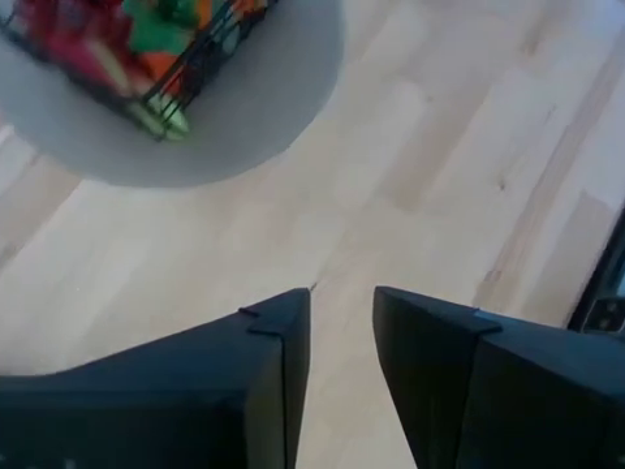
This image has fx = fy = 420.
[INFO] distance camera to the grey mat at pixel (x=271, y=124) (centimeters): 43.5
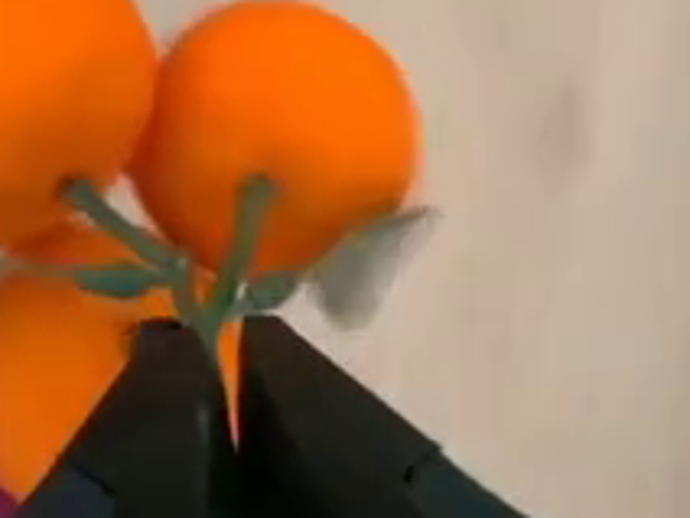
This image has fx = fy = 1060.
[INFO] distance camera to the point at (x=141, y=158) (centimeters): 15.1
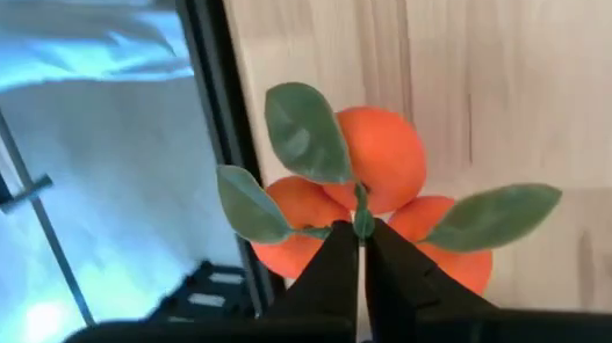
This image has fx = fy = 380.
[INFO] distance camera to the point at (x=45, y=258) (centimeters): 164.0
